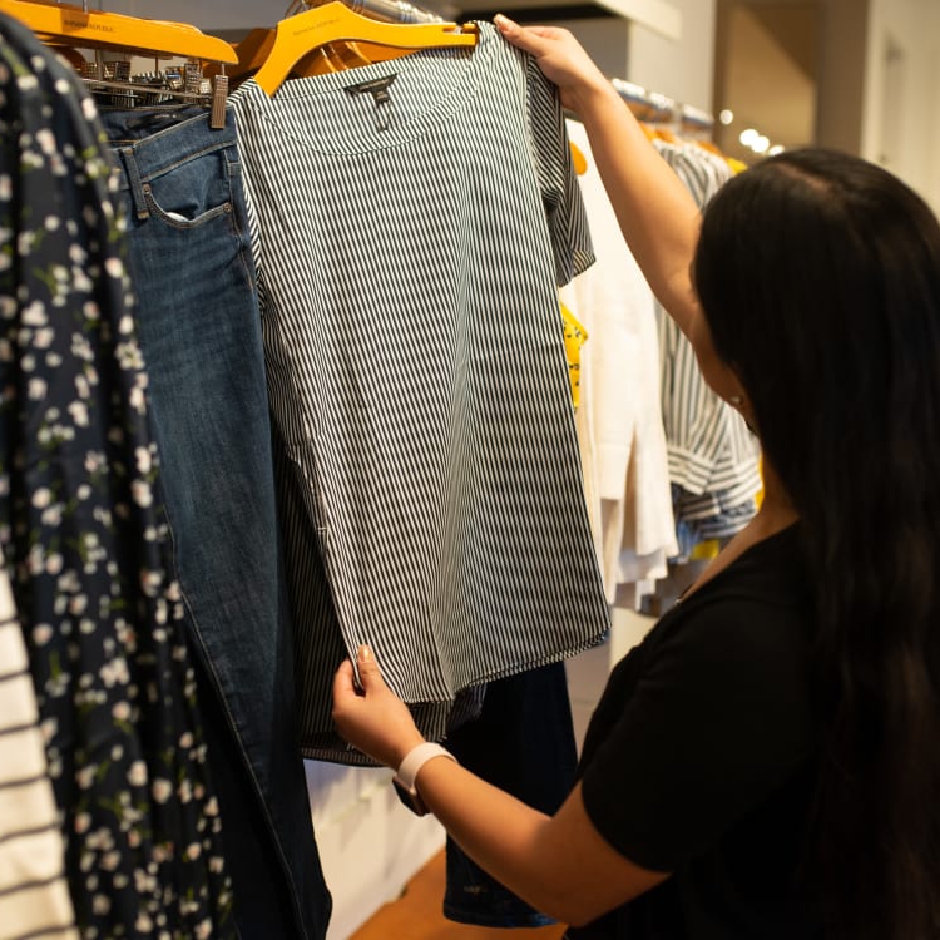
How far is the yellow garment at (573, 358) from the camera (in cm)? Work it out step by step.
Opposite edges: (565, 305), (578, 409)
Physical size: about 14.3 cm
Size in the image = sqrt((578 - 565)^2 + (409 - 305)^2) = 105 px
Focal length: about 1140 px
Distance = focal length * physical size / size in the image = 1140 * 14.3 / 105 = 155.3 cm
